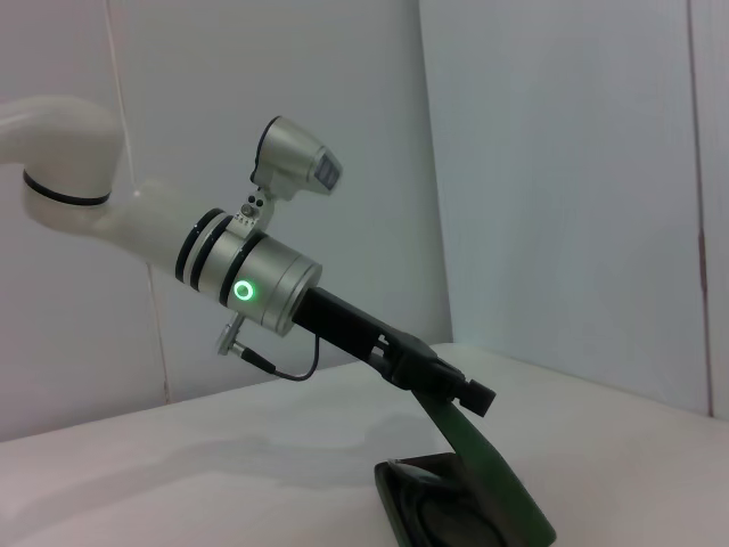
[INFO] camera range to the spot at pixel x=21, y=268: 727 mm
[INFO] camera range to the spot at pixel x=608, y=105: 640 mm
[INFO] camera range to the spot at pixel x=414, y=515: 452 mm
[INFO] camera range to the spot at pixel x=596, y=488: 504 mm
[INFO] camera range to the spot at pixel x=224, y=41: 791 mm
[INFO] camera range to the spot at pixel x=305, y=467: 598 mm
